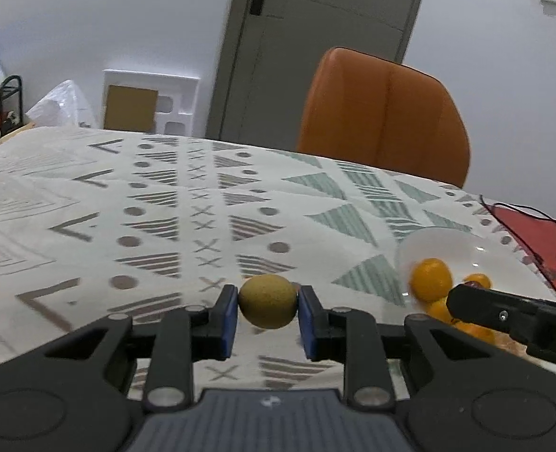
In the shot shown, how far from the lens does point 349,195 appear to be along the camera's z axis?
420mm

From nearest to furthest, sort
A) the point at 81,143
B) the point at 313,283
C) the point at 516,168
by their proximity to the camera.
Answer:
the point at 313,283 → the point at 81,143 → the point at 516,168

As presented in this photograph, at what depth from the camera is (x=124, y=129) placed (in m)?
1.505

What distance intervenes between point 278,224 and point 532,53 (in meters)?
1.112

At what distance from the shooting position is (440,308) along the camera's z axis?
0.249 metres

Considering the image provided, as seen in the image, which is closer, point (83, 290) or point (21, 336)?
point (21, 336)

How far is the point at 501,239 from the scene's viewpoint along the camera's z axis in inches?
16.28

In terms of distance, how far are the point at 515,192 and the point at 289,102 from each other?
111.2 centimetres

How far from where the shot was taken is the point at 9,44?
1172mm

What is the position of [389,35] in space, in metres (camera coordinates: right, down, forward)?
(0.561, -0.939, 1.508)

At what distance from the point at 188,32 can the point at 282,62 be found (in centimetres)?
45.9

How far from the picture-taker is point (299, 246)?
312 mm

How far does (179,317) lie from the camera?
97 millimetres

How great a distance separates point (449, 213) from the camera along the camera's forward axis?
0.462 m

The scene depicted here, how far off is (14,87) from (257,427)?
1902 millimetres

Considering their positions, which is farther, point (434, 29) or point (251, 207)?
point (434, 29)

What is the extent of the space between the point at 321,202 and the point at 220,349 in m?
0.302

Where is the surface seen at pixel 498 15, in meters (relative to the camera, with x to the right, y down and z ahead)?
(0.827, -0.767, 0.941)

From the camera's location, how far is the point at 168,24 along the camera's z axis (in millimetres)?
1331

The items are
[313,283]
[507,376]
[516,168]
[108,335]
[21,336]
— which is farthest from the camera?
[516,168]

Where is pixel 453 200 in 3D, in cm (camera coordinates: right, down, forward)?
(27.6, -3.7, 50.7)

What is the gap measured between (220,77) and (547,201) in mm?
1420
